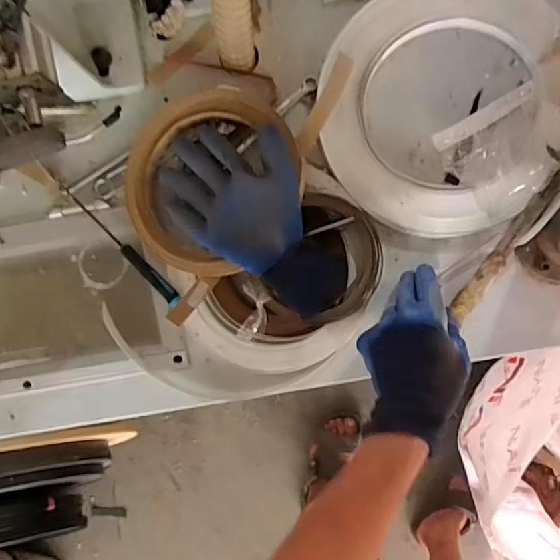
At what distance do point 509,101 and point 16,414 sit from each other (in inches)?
25.40

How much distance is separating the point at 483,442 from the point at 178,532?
78.7 cm

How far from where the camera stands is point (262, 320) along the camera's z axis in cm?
53.2

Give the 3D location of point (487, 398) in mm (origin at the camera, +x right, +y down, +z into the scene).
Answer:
(318, 182, 747)

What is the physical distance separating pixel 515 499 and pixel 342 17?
603 mm

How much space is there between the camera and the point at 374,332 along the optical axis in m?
0.478

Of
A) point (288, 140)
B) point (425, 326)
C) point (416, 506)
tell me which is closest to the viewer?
point (425, 326)

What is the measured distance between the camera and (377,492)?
0.381m

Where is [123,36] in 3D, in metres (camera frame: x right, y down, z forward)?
(-0.163, -0.253, 0.552)

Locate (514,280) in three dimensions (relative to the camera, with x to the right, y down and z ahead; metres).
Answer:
(0.257, 0.001, 0.542)

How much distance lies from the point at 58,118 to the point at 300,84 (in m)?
0.258

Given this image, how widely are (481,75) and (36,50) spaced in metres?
0.423

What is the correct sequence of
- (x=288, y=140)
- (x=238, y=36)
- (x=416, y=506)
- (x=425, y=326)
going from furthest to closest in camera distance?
(x=416, y=506)
(x=288, y=140)
(x=238, y=36)
(x=425, y=326)

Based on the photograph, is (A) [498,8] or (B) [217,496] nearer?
(A) [498,8]

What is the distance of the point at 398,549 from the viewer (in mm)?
1052

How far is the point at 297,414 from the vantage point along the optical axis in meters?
1.105

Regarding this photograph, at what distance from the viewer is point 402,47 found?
0.537 meters

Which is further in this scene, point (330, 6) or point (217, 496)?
point (217, 496)

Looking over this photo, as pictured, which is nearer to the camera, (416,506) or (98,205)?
(98,205)

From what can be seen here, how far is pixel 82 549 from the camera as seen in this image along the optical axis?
1112 mm

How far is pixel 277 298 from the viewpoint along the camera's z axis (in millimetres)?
526

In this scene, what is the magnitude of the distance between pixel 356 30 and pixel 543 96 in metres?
0.204

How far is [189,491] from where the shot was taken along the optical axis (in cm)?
111.3
